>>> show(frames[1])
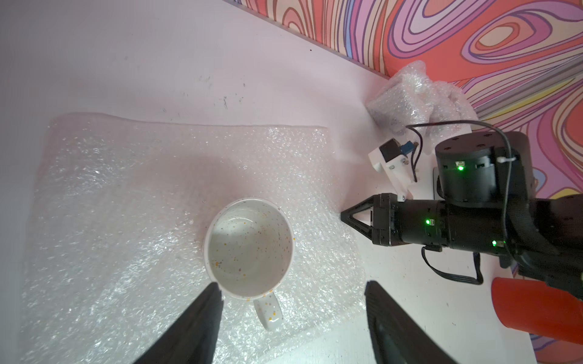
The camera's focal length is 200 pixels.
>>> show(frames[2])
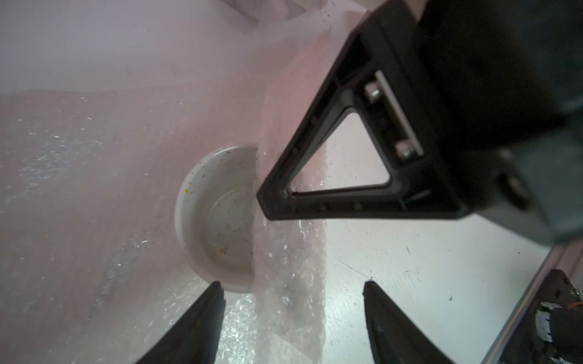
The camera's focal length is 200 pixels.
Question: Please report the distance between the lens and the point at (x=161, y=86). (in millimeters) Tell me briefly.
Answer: 227mm from the camera.

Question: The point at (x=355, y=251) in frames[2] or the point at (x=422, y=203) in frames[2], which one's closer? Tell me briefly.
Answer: The point at (x=422, y=203) in frames[2].

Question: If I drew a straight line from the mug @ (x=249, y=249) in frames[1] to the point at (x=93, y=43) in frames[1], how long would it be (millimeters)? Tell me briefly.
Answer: Just about 328mm.

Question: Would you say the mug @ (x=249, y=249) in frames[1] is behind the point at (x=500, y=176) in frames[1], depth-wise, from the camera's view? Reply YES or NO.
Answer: YES

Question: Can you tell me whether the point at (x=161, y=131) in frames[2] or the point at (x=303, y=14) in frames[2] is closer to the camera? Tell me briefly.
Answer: The point at (x=161, y=131) in frames[2] is closest.

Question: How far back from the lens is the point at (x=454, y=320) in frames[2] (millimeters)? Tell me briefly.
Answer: Depth: 254mm.

